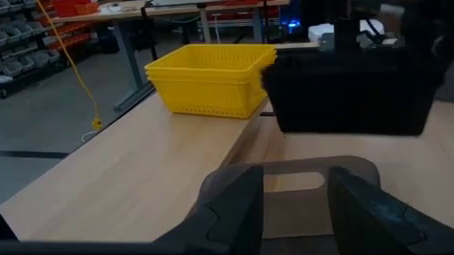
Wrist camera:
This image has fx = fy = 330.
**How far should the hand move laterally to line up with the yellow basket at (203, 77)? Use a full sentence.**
Laterally, the yellow basket at (203, 77) lies away from the gripper tips by 9.8 cm to the left.

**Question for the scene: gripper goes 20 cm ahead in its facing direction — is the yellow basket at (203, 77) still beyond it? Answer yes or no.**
Yes

